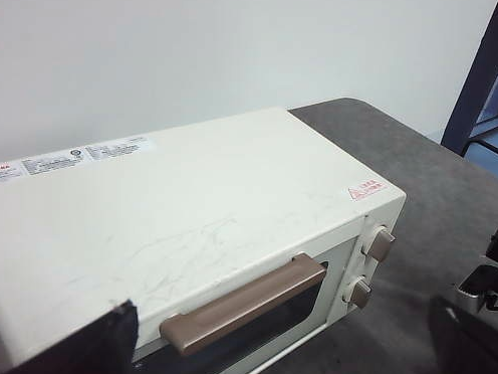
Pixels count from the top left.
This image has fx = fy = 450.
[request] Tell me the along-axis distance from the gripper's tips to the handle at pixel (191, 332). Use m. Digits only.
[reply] 0.15
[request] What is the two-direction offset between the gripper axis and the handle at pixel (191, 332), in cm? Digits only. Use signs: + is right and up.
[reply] (-6, -11)
